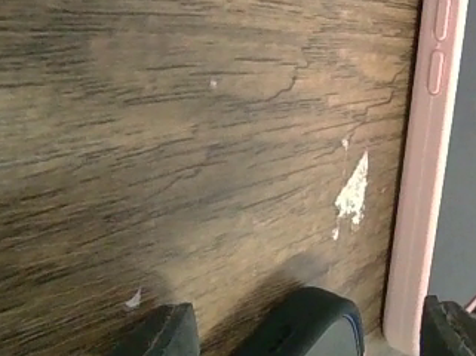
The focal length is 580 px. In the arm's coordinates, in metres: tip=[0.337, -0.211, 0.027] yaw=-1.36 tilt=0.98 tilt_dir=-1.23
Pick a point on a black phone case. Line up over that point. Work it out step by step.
Black phone case: pixel (288, 333)
Going straight down, the gripper lands at: (217, 298)
Error right in the picture ~ 0.013 m
Error up in the picture ~ -0.014 m
Picture right, in the arm's axes = (cos(yaw), sin(yaw)) = (cos(-1.36), sin(-1.36)) = (0.209, -0.978)
Picture up, in the arm's axes = (-sin(yaw), cos(yaw)) = (0.978, 0.209)
Move = error right * picture right + error up * picture up = 0.013 * (0.209, -0.978) + (-0.014) * (0.978, 0.209) = (-0.011, -0.016) m
New position = tip + move = (0.337, -0.211) + (-0.011, -0.016) = (0.326, -0.227) m
Length of the move = sqrt((-0.011)**2 + (-0.016)**2) = 0.019 m
Lined up to begin with (within 0.02 m)? 0.019 < 0.02, so yes
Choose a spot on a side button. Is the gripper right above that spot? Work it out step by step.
Side button: pixel (436, 68)
Going straight down, the gripper lands at: (217, 298)
Error right in the picture ~ 0.076 m
Error up in the picture ~ 0.029 m
Picture right, in the arm's axes = (cos(yaw), sin(yaw)) = (cos(-1.36), sin(-1.36)) = (0.209, -0.978)
Picture up, in the arm's axes = (-sin(yaw), cos(yaw)) = (0.978, 0.209)
Move = error right * picture right + error up * picture up = 0.076 * (0.209, -0.978) + 0.029 * (0.978, 0.209) = (0.044, -0.068) m
New position = tip + move = (0.337, -0.211) + (0.044, -0.068) = (0.381, -0.279) m
Length of the move = sqrt(0.044**2 + (-0.068)**2) = 0.081 m
Lined up (within 0.02 m)? 0.081 >= 0.02, so no
